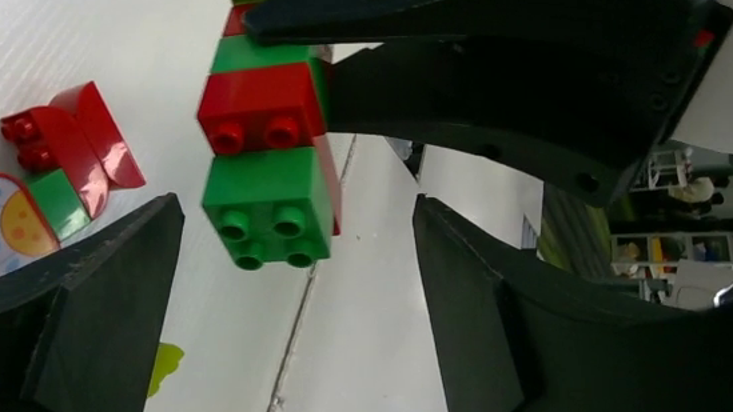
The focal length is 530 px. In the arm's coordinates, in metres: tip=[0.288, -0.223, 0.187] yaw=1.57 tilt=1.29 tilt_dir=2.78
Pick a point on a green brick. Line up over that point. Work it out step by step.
Green brick: pixel (267, 206)
Where the gripper would land: (295, 208)
Error right in the image: about -0.011 m
Error up in the image: about 0.000 m
Image right, in the arm's axes = (cos(yaw), sin(yaw)) = (cos(1.57), sin(1.57)) = (0.001, 1.000)
Image up, in the arm's axes = (-sin(yaw), cos(yaw)) = (-1.000, 0.001)
Move = error right * image right + error up * image up = -0.011 * (0.001, 1.000) + 0.000 * (-1.000, 0.001) = (0.000, -0.011) m
Goal = tip + move = (0.288, -0.223) + (0.000, -0.011) = (0.288, -0.234) m
Length of the move = sqrt(0.000^2 + (-0.011)^2) = 0.011 m
Lined up already (within 0.02 m)? 0.011 < 0.02, so yes
